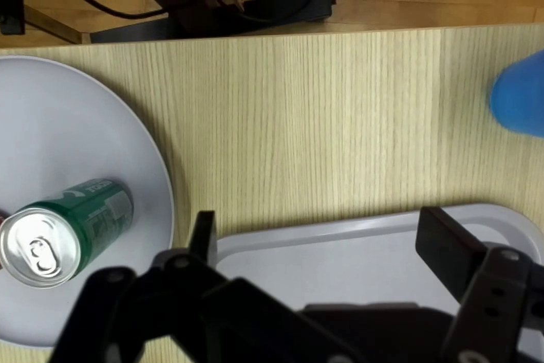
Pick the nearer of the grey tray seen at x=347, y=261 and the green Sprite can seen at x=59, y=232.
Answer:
green Sprite can
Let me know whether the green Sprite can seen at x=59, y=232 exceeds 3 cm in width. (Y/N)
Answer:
Y
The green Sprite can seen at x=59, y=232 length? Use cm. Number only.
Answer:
10.7
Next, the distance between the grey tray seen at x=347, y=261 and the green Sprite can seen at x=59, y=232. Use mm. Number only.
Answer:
229
